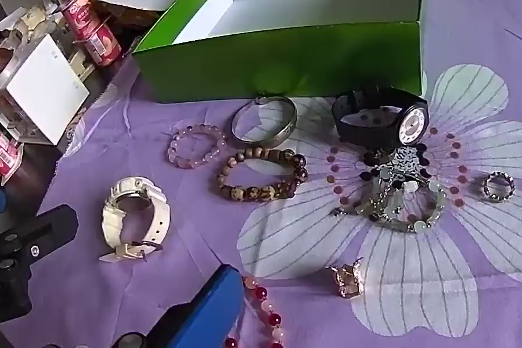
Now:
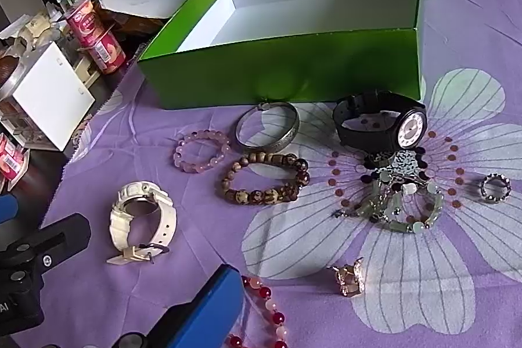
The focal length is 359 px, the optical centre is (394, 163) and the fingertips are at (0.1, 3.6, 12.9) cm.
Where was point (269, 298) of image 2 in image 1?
[265, 299]
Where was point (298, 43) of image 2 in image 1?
[297, 36]
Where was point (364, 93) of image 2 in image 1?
[365, 88]
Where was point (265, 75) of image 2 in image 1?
[262, 69]
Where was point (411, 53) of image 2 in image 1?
[414, 47]
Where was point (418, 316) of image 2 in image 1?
[420, 318]
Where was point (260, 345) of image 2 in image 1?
[256, 347]
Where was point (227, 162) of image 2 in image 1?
[223, 158]
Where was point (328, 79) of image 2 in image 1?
[328, 73]
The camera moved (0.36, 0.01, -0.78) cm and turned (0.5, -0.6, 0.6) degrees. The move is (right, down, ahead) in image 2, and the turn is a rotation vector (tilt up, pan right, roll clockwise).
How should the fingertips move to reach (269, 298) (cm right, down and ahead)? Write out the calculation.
In image 1: (265, 299)
Lens distortion: too large to triangulate
Depth ≈ 21.1 cm
Right of the camera ≈ -8.1 cm
Down from the camera ≈ 8.8 cm
Offset = (right, down, depth) − fingertips = (-8.1, 8.8, 21.1) − (0.1, 3.6, 12.9) = (-8.2, 5.2, 8.2) cm
Between the fingers? no
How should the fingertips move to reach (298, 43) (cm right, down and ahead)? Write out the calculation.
In image 1: (297, 36)
Lens distortion: too large to triangulate
Depth ≈ 25.7 cm
Right of the camera ≈ -7.4 cm
Down from the camera ≈ -9.2 cm
Offset = (right, down, depth) − fingertips = (-7.4, -9.2, 25.7) − (0.1, 3.6, 12.9) = (-7.5, -12.8, 12.8) cm
Between the fingers? no
